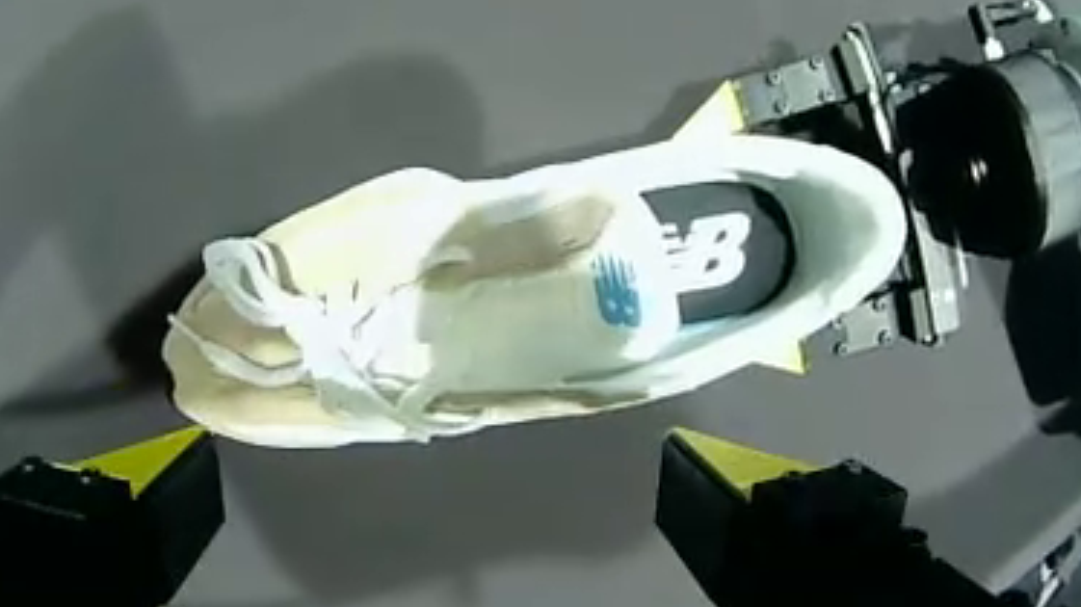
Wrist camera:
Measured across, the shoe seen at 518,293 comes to 8 cm.
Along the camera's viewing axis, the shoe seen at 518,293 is 18 cm out.
